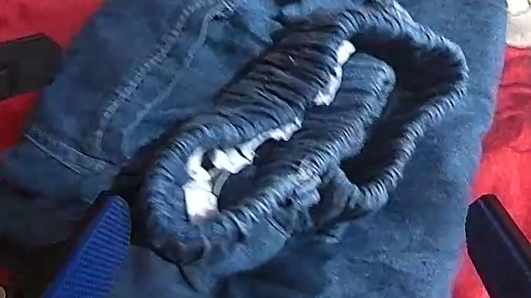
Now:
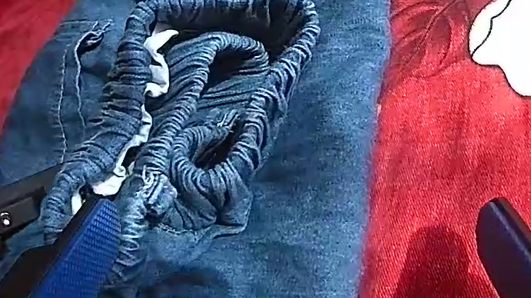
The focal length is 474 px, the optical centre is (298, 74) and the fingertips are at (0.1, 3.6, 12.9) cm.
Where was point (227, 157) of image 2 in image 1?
[378, 178]
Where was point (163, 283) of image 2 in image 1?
[240, 277]
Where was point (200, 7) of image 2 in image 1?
[393, 37]
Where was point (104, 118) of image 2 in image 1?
[257, 98]
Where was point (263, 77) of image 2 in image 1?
[414, 112]
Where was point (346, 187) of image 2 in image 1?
[453, 229]
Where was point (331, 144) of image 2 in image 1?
[443, 188]
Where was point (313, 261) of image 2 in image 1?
[420, 289]
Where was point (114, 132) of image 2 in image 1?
[269, 114]
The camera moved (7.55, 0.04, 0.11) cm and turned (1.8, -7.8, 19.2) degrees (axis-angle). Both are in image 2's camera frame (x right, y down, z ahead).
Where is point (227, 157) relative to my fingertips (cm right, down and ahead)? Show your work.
In image 1: (378, 178)
Lens distortion: small
Without the rotation = (378, 178) rotated by (-1.8, 7.8, -19.2) degrees = (480, 153)
Disparity in x = 480 - 227 = 253 px
Pixels from centre = 480 - 298 = 182 px
Depth = (focal length · move right - pixels from centre · move ahead) / disparity = (474 · 7.55 - 182 · 0.11) / 253 = (3578.7 - 20.02) / 253 = 3558.68 / 253 = 14.1 cm
Right of the camera = (x - centre x) · depth / focal length = (227 - 298) · 14.1 / 474 = -2.1 cm
Down from the camera = (y - centre y) · depth / focal length = (157 - 74) · 14.1 / 474 = 2.5 cm
Offset = (right, down, depth) - fingertips = (-2.1, 2.5, 14.1) - (0.1, 3.6, 12.9) = (-2.2, -1.1, 1.2) cm
Between the fingers? maybe
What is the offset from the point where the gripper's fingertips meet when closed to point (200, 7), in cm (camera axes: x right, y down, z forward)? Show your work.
In image 1: (393, 37)
Lens distortion: small
Without the rotation = (393, 37) rotated by (-1.8, 7.8, -19.2) degrees = (445, 10)
Disparity in x = 445 - 200 = 245 px
Pixels from centre = 445 - 298 = 147 px
Depth = (focal length · move right - pixels from centre · move ahead) / disparity = (474 · 7.55 - 147 · 0.11) / 245 = (3578.7 - 16.17) / 245 = 3562.53 / 245 = 14.5 cm
Right of the camera = (x - centre x) · depth / focal length = (200 - 298) · 14.5 / 474 = -3.0 cm
Down from the camera = (y - centre y) · depth / focal length = (7 - 74) · 14.5 / 474 = -2.0 cm
Offset = (right, down, depth) - fingertips = (-3.0, -2.0, 14.5) - (0.1, 3.6, 12.9) = (-3.1, -5.6, 1.6) cm
Between the fingers? no
